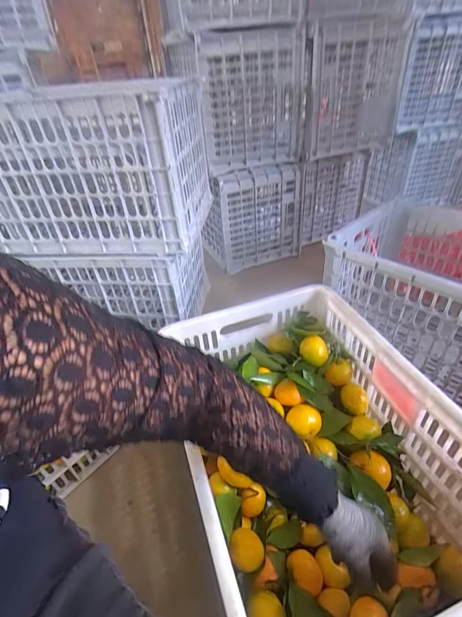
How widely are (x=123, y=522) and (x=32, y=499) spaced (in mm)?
334

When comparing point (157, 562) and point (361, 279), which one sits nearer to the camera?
point (157, 562)

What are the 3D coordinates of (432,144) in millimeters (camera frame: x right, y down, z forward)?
(917, -746, 1538)

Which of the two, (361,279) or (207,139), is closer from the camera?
(361,279)

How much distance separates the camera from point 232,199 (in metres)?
1.10

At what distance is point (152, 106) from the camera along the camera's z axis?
1.981 feet

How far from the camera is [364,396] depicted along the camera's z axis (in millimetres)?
607

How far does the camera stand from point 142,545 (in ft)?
1.88

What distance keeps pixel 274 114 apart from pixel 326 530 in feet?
3.89

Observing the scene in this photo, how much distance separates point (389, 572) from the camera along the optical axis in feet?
1.40

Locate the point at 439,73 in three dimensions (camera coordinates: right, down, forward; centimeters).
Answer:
(89.8, -101.0, 145.7)

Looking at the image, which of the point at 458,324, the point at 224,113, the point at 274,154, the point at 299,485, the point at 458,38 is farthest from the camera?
the point at 458,38

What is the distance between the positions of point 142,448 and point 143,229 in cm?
47.3

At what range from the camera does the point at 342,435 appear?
1.858 ft

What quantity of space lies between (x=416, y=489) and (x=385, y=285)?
38.3 cm

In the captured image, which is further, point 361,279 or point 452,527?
point 361,279

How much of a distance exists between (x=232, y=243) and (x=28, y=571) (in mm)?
1069

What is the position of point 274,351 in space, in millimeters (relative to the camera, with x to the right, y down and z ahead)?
(86, 85, 675)

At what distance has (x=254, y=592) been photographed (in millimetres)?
461

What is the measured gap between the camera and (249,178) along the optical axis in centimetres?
112.4

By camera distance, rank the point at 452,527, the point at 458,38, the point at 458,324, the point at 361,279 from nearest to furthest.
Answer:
1. the point at 452,527
2. the point at 458,324
3. the point at 361,279
4. the point at 458,38

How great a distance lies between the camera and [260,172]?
1.11m

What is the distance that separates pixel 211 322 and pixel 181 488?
1.083 ft
